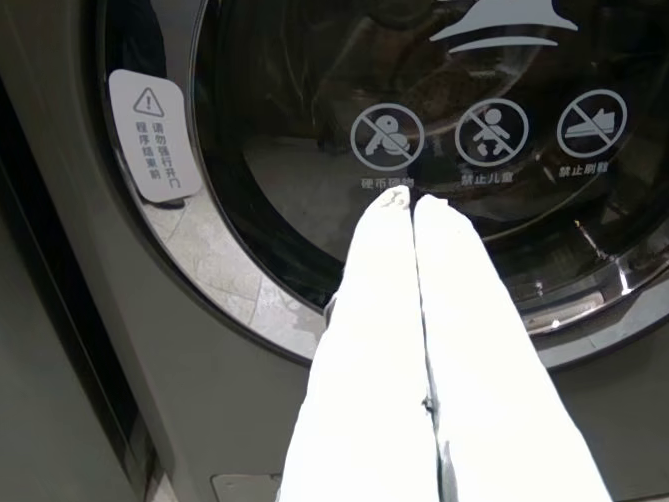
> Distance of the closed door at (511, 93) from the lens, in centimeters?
roughly 45.0 cm
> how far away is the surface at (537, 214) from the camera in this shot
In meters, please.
roughly 0.517 m
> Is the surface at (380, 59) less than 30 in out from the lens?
yes
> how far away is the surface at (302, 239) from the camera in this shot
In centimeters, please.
roughly 53.5 cm
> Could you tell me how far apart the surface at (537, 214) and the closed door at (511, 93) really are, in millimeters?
roughly 111 mm
